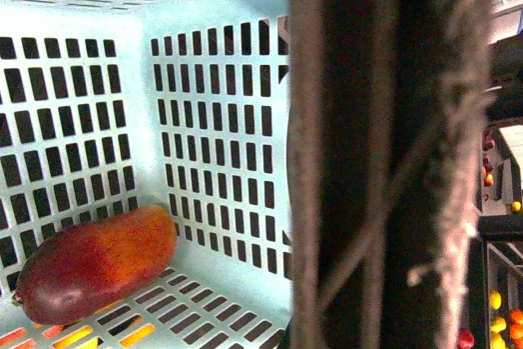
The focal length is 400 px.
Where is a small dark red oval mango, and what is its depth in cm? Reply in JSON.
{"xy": [95, 264], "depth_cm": 26.6}
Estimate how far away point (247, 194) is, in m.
0.288
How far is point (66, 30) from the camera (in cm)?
26.5
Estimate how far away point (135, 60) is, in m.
0.304
